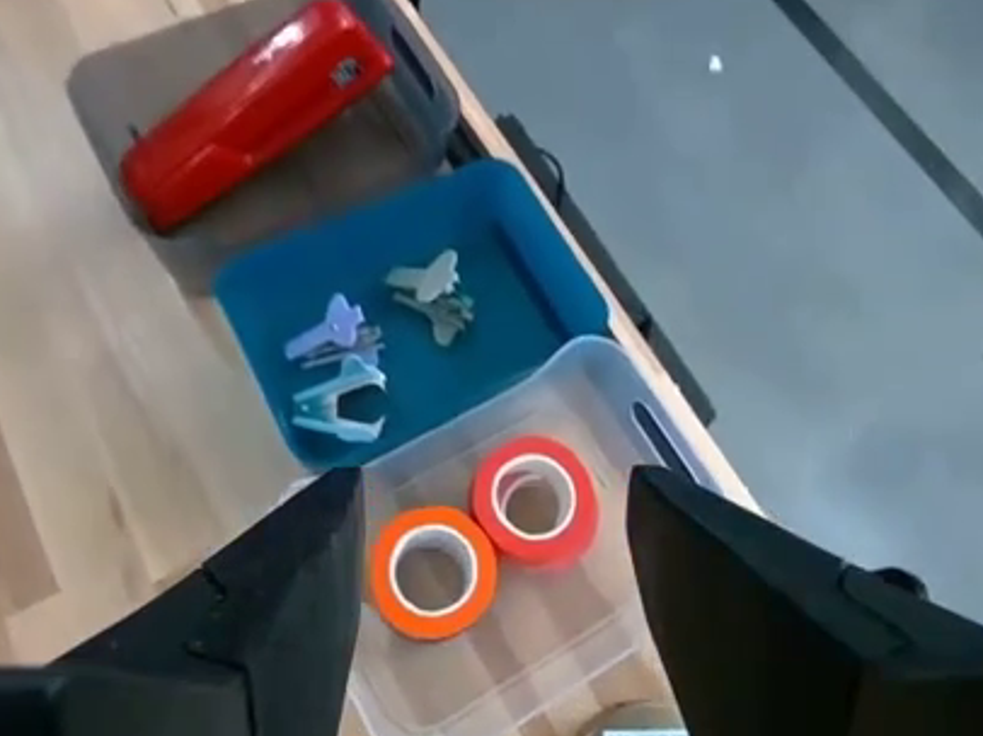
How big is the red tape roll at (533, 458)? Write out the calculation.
Actual size: about 6.4 cm
Edges: (535, 437), (535, 565)
Size in the image = 565 - 437 = 128 px
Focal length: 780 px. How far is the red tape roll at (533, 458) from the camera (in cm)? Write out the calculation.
Depth = focal length * actual size / size in the image = 780 * 6.4 / 128 = 39.0 cm
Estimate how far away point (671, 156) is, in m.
1.644
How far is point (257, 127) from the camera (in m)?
0.465
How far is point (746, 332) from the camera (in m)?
1.492
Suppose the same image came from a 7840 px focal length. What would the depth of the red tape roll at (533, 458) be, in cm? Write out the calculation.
Depth = focal length * actual size / size in the image = 7840 * 6.4 / 128 = 392.0 cm
